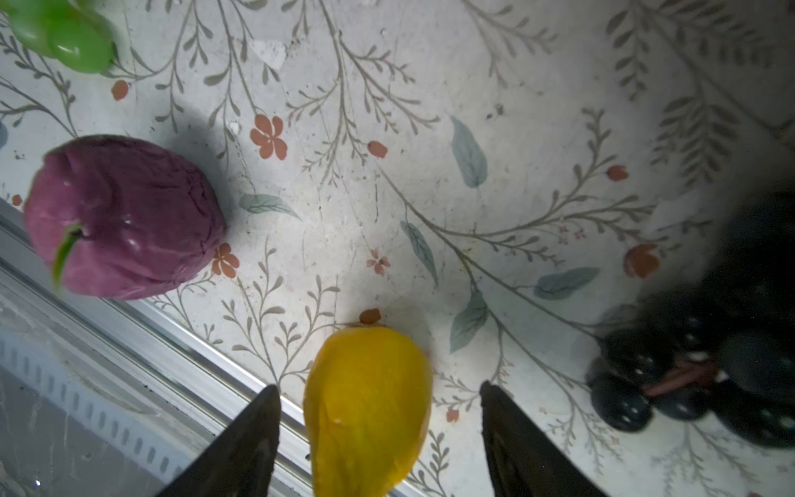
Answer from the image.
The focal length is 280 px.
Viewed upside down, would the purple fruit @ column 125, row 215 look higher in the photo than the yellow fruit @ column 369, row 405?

no

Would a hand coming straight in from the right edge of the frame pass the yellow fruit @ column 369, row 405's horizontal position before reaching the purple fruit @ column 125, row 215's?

yes

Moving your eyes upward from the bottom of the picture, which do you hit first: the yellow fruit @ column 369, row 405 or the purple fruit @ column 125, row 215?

the yellow fruit

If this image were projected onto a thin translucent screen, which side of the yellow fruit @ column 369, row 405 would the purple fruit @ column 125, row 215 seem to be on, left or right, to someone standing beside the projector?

left

